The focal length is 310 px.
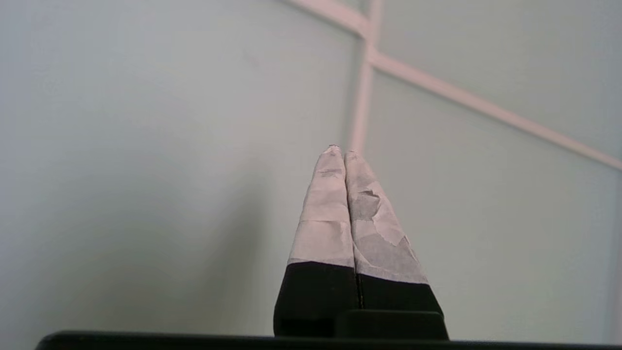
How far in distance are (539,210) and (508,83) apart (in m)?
0.266

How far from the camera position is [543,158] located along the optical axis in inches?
24.65

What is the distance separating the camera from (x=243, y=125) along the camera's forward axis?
37.0cm

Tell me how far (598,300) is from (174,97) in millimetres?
973

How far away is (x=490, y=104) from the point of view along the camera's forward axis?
0.558 metres

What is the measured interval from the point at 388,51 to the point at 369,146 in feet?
0.479

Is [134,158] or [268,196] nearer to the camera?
[134,158]

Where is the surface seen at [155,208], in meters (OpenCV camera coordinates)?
(-0.166, 0.034, 0.330)

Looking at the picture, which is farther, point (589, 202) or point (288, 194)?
point (589, 202)

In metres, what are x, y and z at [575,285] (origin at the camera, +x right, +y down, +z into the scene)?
(0.580, 0.241, 0.677)

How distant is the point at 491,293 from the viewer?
0.578 m

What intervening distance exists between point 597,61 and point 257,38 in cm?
74.0

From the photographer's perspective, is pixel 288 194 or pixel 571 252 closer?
pixel 288 194

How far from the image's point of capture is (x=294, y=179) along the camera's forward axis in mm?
399

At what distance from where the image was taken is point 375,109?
0.458 m

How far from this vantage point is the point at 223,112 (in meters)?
0.359

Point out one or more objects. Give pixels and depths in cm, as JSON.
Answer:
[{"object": "silver frame bars", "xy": [362, 112], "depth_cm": 44.6}]

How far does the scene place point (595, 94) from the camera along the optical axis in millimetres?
663
